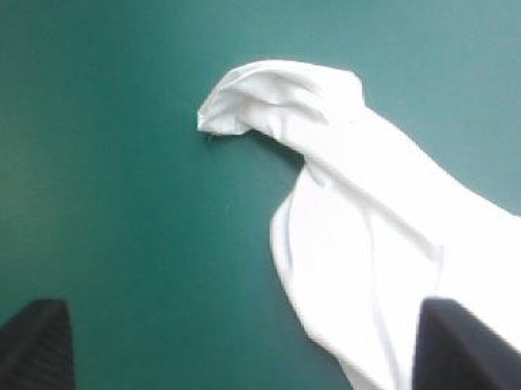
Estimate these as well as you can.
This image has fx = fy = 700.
What distance along the pointing axis separates the jaws from the white cloth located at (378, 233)?
10.2 inches.
how far sideways is the bare teal-green desk cover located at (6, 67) from the tool tip
Left 6.4 inches.
how much left or right till im lined up with the white cloth
Right 3.1 inches.
How far forward along the gripper's axis does the bare teal-green desk cover sit relative to the gripper's fingertips?
15.3 inches.
